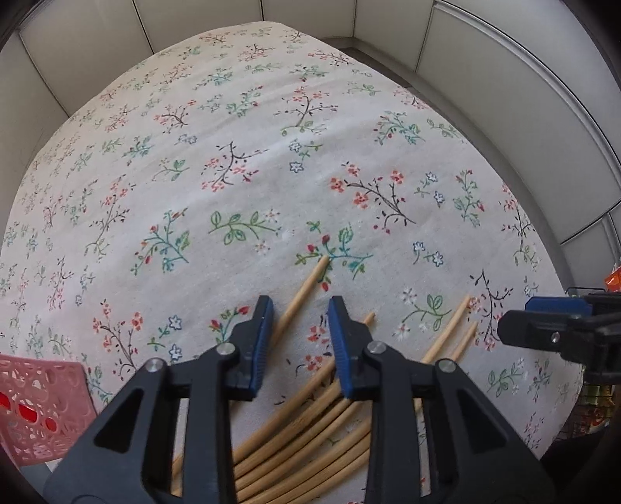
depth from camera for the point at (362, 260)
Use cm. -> About 13.4 cm
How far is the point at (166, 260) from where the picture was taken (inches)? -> About 5.4 in
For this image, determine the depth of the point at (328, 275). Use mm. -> About 131 mm
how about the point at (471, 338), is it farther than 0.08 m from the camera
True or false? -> True
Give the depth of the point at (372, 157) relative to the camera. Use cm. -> About 16.0 cm
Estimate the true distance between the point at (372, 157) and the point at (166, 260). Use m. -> About 0.157 m
